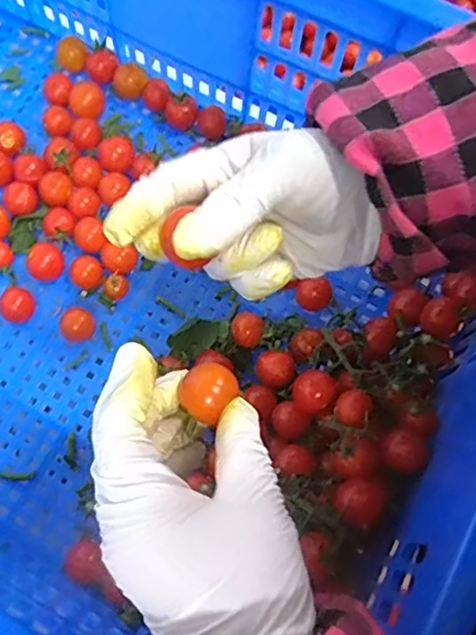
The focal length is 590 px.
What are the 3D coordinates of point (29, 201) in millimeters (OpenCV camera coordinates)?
(-161, -89, 451)

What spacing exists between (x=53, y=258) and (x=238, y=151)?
8.05 inches

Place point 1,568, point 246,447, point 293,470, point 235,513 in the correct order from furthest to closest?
point 293,470, point 1,568, point 246,447, point 235,513

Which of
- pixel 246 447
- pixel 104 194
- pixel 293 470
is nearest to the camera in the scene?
pixel 246 447

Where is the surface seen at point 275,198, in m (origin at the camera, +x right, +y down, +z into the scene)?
(0.016, -0.050, 0.253)

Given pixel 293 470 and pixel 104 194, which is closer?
pixel 293 470

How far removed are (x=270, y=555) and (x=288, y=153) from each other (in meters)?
0.17

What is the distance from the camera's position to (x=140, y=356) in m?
0.24

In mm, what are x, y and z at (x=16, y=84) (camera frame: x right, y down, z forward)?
(-188, -196, 502)

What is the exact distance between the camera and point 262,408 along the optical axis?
406 mm

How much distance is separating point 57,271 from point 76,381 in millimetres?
82

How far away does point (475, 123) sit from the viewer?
246mm

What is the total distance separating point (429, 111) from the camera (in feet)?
0.81

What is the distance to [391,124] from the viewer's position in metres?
0.25

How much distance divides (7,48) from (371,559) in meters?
0.50

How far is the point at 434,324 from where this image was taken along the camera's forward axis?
0.41m

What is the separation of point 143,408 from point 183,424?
0.04 meters

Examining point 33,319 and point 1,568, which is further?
point 33,319

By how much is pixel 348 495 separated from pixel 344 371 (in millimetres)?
88

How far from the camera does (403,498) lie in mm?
352

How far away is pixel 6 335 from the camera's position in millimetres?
437

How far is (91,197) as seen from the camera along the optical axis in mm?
456

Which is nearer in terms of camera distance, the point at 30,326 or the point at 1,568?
the point at 1,568
